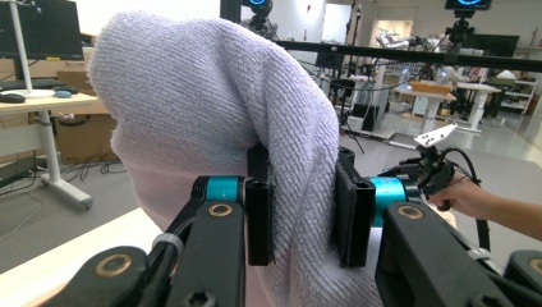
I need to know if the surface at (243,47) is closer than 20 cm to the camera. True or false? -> true
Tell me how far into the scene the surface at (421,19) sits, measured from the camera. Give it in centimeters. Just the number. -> 426
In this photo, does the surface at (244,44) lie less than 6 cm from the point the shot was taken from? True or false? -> false
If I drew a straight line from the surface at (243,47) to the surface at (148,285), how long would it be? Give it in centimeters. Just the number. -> 7
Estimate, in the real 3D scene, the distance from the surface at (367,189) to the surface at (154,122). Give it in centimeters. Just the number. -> 7
